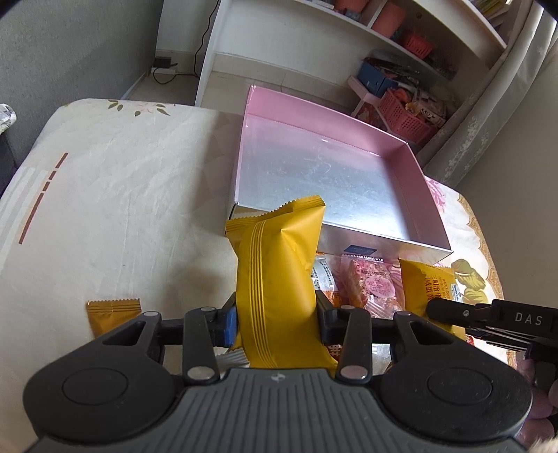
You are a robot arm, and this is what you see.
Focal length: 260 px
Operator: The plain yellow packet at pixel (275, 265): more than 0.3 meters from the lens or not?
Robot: no
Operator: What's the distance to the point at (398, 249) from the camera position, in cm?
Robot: about 23.7 centimeters
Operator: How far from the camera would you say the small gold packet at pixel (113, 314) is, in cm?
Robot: about 15.0 centimeters
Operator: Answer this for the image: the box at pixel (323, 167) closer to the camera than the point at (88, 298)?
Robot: no
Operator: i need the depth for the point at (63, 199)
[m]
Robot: about 0.175 meters
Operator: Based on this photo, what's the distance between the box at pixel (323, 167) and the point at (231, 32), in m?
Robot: about 0.927 meters
